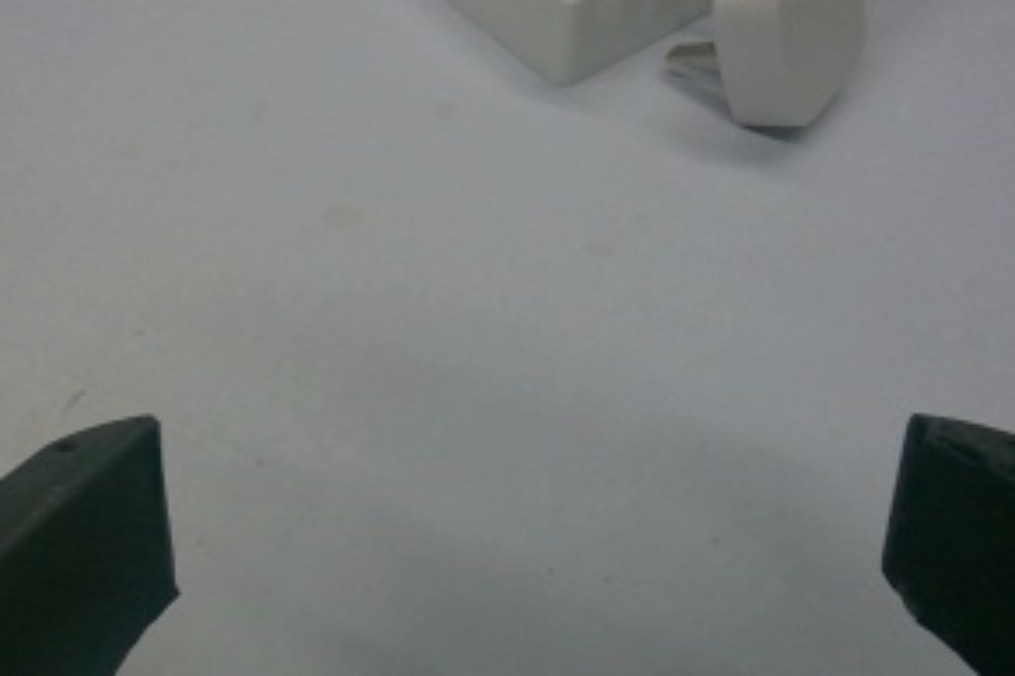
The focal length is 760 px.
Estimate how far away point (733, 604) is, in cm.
13.0
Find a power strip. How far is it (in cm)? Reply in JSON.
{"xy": [572, 15], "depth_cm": 18.1}
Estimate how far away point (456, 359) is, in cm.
15.7
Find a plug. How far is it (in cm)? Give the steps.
Pixel: (785, 29)
Edges: (666, 56), (859, 56)
Size in the image = 859 − 666 = 193 px
True size ≈ 4.5 cm
Depth = focal length × true size ÷ size in the image = 760 × 4.5 ÷ 193 = 17.7 cm
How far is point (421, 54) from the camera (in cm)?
20.7
